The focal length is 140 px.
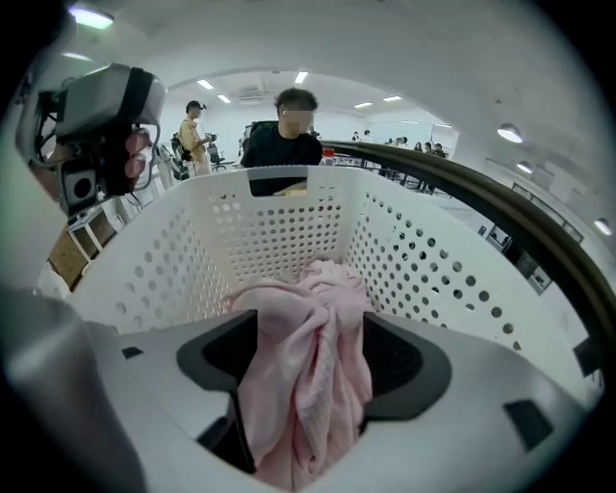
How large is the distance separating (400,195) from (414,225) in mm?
38

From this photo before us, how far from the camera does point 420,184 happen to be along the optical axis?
3.219 m

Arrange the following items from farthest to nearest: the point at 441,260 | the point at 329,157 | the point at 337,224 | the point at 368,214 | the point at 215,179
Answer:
the point at 329,157
the point at 337,224
the point at 368,214
the point at 215,179
the point at 441,260

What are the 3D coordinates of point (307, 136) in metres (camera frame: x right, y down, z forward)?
(-0.009, -0.655, 0.766)

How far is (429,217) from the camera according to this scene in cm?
11.4

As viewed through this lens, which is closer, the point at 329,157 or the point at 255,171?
the point at 255,171

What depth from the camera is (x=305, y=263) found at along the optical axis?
26.7 cm

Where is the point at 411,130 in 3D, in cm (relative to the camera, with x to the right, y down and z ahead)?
(345.2, -380.5, 350.5)

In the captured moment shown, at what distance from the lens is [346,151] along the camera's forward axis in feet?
2.306

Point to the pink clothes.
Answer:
[308,319]

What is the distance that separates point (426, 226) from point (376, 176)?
0.094 metres

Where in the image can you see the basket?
[280,232]

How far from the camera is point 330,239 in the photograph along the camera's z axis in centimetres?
25.5

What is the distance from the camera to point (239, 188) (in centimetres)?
16.9

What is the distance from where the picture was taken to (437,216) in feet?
0.349

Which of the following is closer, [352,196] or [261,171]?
[261,171]

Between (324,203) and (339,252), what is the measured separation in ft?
0.347

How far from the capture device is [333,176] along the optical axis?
19.6 cm

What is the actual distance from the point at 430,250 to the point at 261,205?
206 mm
